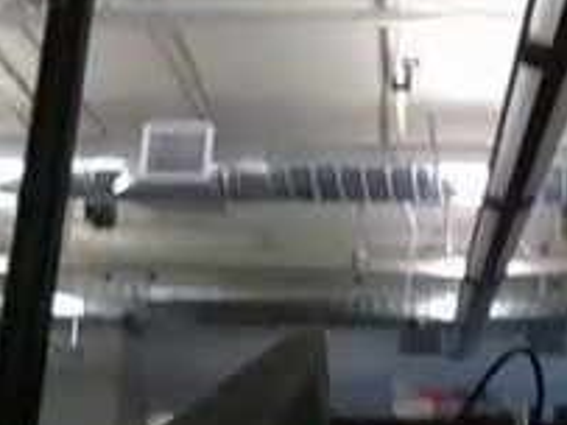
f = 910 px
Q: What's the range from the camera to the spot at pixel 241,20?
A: 3.473 metres.
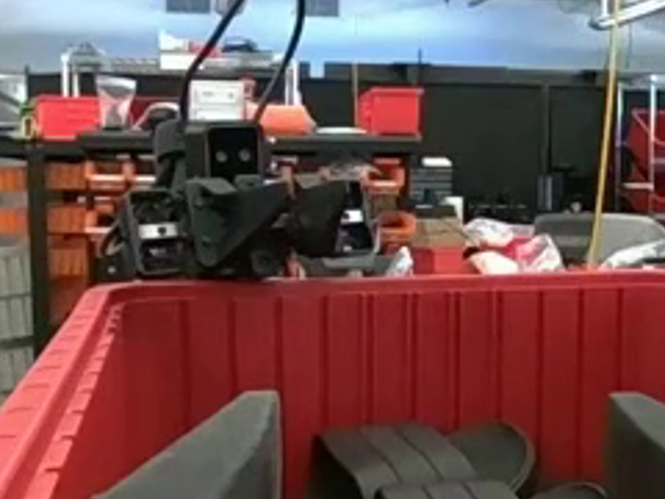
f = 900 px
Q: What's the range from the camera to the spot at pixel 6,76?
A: 5.306 metres.
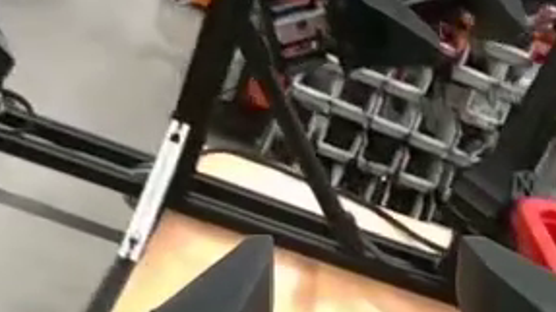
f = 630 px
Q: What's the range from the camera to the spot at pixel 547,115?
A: 0.652 metres.
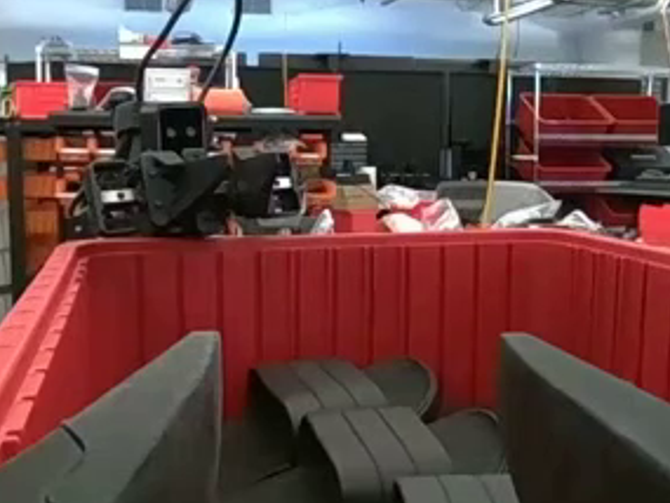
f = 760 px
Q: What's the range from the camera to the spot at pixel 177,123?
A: 0.624 metres.
